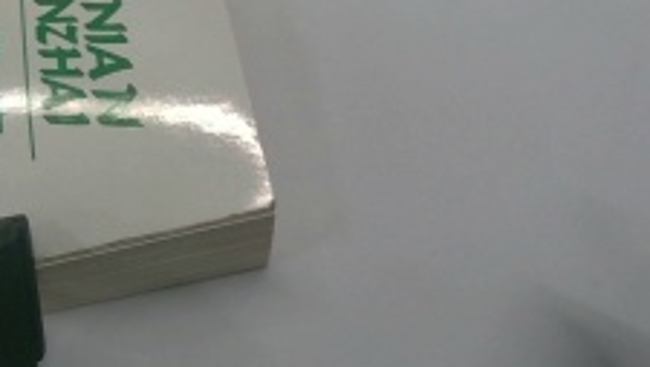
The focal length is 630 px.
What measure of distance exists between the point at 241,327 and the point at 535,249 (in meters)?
0.054

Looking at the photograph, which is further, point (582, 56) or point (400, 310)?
point (582, 56)

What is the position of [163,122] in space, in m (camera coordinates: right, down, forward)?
(-0.028, -0.010, 0.106)

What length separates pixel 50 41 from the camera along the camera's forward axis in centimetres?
11.2

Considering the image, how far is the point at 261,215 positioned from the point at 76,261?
0.029 metres

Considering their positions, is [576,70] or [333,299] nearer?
[333,299]

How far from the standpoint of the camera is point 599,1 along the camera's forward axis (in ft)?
0.480

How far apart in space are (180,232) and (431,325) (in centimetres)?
4.4

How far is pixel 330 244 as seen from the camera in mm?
111

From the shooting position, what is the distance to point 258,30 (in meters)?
0.134

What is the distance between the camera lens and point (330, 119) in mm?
124

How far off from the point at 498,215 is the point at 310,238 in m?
0.035

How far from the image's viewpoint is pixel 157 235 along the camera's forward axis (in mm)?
96

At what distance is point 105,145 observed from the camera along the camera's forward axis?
0.337 feet

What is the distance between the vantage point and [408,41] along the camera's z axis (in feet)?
0.445

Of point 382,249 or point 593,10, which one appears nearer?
point 382,249

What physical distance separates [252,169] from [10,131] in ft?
0.137

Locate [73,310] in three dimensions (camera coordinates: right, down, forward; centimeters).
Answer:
(-4.2, 2.1, 10.2)

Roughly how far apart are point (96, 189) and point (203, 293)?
0.97 inches

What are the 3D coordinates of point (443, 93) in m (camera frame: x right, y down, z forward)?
(0.024, -0.018, 0.129)

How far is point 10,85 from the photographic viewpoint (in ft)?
0.352

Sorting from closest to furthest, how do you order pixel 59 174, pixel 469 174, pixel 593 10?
pixel 59 174 → pixel 469 174 → pixel 593 10

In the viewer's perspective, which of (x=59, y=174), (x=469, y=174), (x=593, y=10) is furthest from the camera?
(x=593, y=10)
